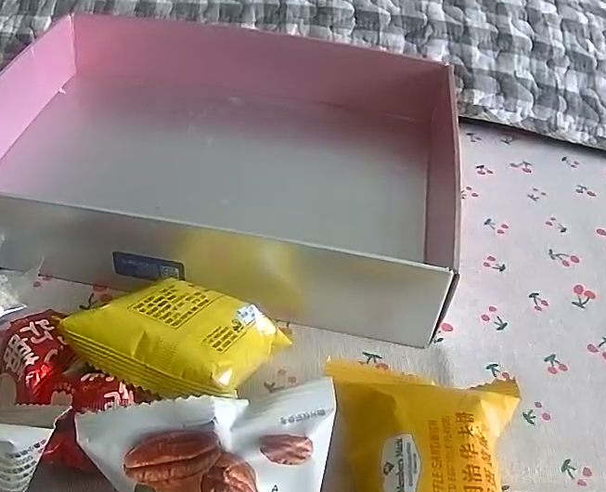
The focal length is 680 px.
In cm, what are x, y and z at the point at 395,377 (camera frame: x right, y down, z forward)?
(3.5, 4.8, 25.1)

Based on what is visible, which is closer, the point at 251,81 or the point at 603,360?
the point at 603,360

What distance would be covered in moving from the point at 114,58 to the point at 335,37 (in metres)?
0.148

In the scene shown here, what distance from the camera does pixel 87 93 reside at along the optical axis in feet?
1.418

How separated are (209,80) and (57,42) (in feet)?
0.340

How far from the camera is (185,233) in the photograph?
0.903 ft

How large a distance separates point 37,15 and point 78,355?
1.129ft

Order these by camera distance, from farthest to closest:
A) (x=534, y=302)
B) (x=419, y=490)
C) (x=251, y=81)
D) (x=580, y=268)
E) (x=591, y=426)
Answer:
(x=251, y=81) → (x=580, y=268) → (x=534, y=302) → (x=591, y=426) → (x=419, y=490)

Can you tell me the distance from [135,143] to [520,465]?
0.272 m

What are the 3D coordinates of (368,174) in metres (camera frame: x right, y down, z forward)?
(0.037, -0.040, 0.390)

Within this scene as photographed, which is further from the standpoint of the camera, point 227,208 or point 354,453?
point 227,208

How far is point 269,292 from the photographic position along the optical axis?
0.948 feet

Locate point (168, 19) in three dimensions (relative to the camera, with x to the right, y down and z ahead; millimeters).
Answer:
(-84, -147, 424)

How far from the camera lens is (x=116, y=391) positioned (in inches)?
8.42

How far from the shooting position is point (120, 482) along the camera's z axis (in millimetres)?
178

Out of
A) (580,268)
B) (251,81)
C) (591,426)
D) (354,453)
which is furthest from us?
(251,81)

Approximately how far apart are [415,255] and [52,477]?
0.201 m

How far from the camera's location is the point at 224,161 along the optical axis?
38.6cm

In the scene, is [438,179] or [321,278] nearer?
[321,278]

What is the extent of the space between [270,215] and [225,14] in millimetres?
189

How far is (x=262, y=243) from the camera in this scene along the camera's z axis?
0.273 meters

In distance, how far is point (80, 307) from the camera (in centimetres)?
29.3

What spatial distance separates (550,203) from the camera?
1.297ft
